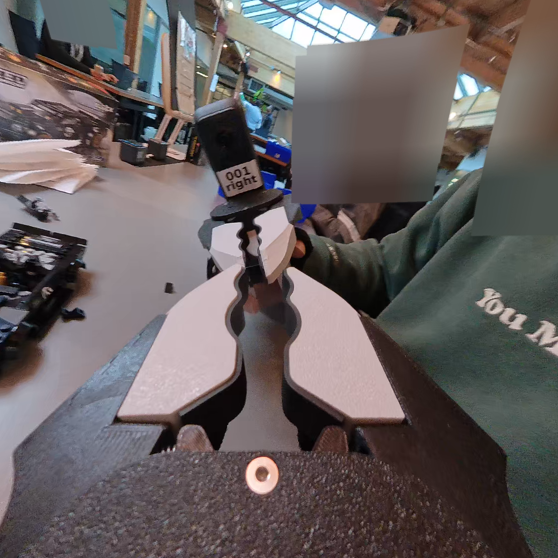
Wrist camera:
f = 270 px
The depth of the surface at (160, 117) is 3985 millimetres.
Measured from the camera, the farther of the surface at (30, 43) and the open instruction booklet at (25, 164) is the surface at (30, 43).
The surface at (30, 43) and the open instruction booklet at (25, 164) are 3545 millimetres apart.
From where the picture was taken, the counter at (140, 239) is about 392 millimetres away.
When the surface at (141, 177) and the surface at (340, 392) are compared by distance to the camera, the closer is the surface at (340, 392).
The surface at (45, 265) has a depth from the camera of 229 millimetres.
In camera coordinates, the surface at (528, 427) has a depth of 177 millimetres.
